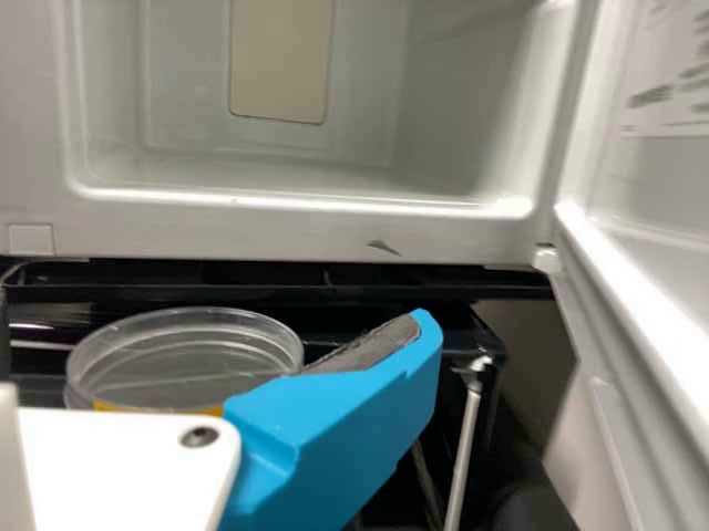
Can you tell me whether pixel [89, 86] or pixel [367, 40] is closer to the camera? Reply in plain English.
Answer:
That's pixel [89, 86].
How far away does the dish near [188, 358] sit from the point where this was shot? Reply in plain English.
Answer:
That's 24.1 cm.
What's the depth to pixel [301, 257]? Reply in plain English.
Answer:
Its depth is about 27.9 cm.
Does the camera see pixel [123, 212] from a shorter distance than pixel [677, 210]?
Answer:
no
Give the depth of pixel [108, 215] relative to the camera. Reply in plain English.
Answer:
It's roughly 24.9 cm from the lens.
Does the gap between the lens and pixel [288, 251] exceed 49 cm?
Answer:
no
